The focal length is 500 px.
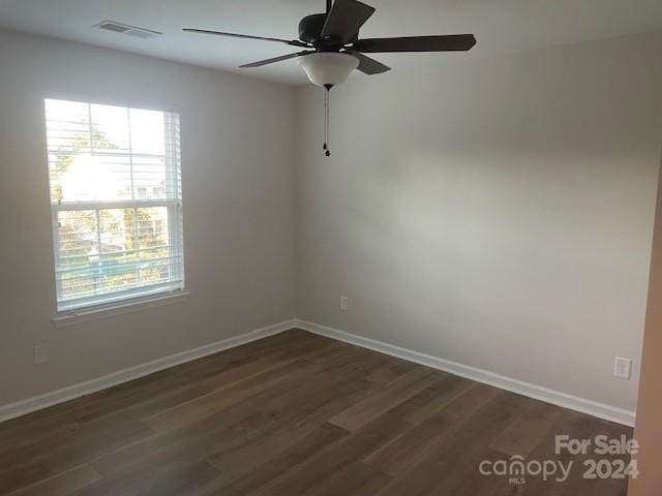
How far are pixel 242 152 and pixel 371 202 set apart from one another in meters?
1.21

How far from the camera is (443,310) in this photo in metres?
3.94

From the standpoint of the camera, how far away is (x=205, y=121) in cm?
402

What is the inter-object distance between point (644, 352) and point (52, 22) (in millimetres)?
3393

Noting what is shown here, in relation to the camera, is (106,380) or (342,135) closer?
(106,380)

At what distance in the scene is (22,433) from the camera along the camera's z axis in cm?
293

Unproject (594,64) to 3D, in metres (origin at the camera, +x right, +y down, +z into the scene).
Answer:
(1.62, -1.13, 3.05)

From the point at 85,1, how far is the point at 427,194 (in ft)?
8.47

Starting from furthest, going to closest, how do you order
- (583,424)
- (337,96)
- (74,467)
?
1. (337,96)
2. (583,424)
3. (74,467)

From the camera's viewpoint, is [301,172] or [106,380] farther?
[301,172]

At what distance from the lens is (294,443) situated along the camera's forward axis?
2.86 meters

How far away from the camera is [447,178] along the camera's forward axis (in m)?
3.79

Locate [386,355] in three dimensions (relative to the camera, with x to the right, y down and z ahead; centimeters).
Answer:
(47, 93, 425)

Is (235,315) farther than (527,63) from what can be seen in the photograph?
Yes

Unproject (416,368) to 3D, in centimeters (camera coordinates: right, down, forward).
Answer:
(69, 97, 398)

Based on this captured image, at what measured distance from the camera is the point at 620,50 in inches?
116

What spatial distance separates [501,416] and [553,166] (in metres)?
1.67

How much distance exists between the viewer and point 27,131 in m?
3.05

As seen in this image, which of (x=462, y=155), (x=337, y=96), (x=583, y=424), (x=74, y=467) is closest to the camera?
(x=74, y=467)

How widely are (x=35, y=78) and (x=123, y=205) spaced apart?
96 cm

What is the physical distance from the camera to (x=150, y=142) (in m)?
3.73

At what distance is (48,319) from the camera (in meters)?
3.26

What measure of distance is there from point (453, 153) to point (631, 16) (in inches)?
55.3
